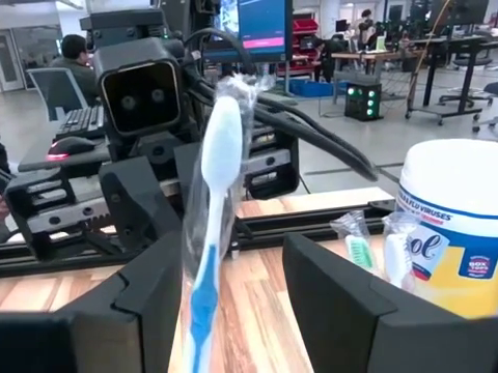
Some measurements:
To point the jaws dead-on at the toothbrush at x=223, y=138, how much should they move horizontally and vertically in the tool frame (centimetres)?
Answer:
0.3 centimetres left and 3.3 centimetres up
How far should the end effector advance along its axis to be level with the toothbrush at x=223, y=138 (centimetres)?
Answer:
~0.8 centimetres
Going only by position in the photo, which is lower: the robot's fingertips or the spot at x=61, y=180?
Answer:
the robot's fingertips
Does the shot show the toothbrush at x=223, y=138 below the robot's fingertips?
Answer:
no
